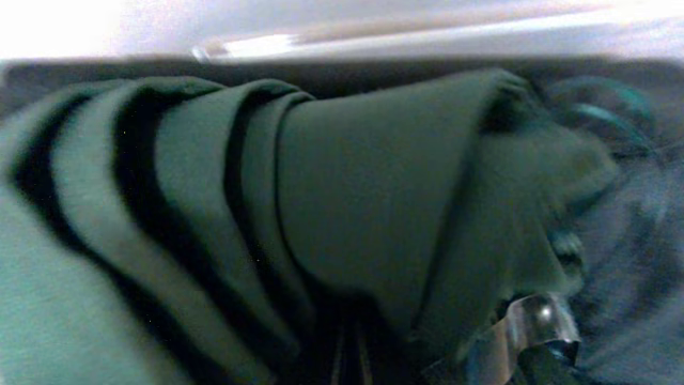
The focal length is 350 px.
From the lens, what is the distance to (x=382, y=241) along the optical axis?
3.88 inches

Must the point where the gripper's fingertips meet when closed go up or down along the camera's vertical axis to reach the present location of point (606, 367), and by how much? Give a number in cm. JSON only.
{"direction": "down", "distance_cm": 4.6}

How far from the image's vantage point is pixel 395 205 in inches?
3.88

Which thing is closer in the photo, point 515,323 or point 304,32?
point 515,323

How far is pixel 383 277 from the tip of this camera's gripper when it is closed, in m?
0.016

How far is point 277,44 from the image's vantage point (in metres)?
0.168

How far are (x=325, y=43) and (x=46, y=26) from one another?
0.143m

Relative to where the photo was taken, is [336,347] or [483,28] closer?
[336,347]

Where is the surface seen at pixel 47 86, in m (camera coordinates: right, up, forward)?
(-0.150, 0.054, 0.173)

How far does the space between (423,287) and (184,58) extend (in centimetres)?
15.6

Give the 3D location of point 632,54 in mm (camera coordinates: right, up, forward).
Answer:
(130, 63, 155)

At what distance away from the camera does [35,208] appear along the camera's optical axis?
0.347ft

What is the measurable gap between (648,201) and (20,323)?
0.758 feet

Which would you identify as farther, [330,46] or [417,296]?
[330,46]

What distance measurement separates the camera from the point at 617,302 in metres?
0.152

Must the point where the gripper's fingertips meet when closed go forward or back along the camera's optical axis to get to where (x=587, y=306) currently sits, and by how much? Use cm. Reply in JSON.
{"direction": "forward", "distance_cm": 5.5}

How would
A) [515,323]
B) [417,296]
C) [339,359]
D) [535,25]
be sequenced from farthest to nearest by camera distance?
1. [535,25]
2. [515,323]
3. [417,296]
4. [339,359]

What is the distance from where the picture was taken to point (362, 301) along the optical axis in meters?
0.090

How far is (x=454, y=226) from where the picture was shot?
10.0 centimetres

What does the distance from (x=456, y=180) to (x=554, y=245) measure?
4.4 cm

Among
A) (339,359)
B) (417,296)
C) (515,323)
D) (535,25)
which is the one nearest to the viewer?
(339,359)

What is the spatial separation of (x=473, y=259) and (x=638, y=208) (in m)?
0.097

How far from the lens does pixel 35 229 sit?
105mm

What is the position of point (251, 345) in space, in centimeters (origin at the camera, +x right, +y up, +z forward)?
(-2.8, -4.5, 10.3)

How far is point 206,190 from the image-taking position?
0.101 meters

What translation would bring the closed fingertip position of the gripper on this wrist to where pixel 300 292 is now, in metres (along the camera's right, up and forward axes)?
(-0.012, 0.005, 0.005)
